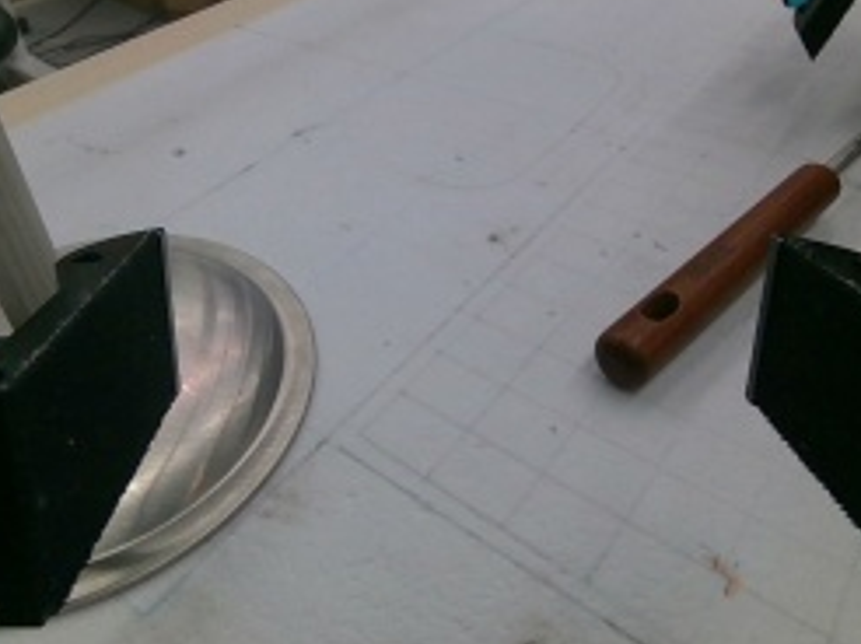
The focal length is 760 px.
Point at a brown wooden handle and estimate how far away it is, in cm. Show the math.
Position in the image: (649, 334)
Opposite edges: (702, 252), (738, 295)
Size in pixels = √((738 − 702)² + (295 − 252)²) = 56 px
Physical size ≈ 1.7 cm
Depth = focal length × physical size ÷ size in pixels = 760 × 1.7 ÷ 56 = 23.1 cm
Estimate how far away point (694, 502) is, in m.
0.193
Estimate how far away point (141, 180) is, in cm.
33.3
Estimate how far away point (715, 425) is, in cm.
21.2
